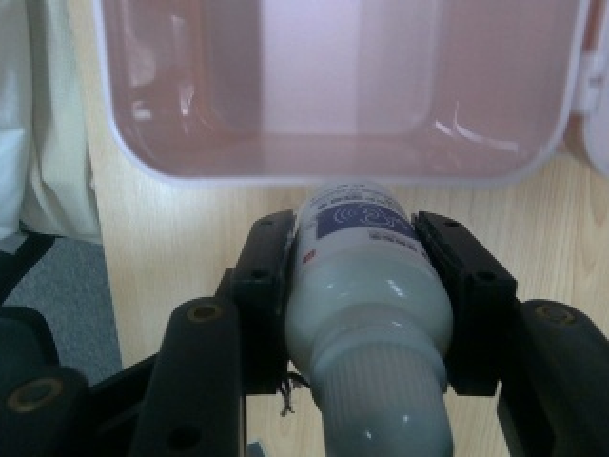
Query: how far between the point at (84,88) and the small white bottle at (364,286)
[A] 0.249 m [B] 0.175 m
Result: A
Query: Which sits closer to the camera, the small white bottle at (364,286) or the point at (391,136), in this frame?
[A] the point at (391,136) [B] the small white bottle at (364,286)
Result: B
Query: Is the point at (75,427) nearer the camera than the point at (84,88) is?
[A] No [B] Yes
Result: B
